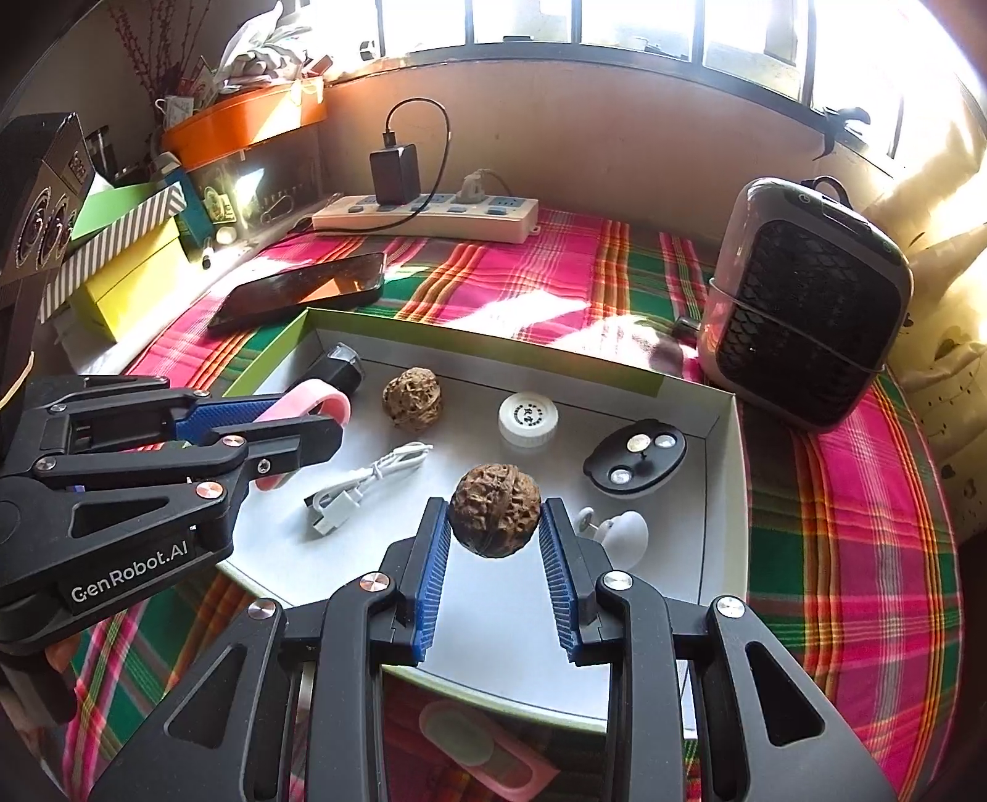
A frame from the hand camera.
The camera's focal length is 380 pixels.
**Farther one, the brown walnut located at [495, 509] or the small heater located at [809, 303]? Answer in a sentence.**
Of the brown walnut located at [495, 509] and the small heater located at [809, 303], the camera is farther from the small heater.

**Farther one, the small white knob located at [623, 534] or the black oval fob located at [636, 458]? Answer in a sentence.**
Of the small white knob located at [623, 534] and the black oval fob located at [636, 458], the camera is farther from the black oval fob.

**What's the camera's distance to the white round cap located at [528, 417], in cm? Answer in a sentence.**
Relative to the camera, the white round cap located at [528, 417] sits at a depth of 16.6 centimetres.

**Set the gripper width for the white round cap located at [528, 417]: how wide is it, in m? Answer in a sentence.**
The width of the white round cap located at [528, 417] is 0.027 metres.

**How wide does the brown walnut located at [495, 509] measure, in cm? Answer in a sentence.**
The brown walnut located at [495, 509] has a width of 2.6 centimetres.

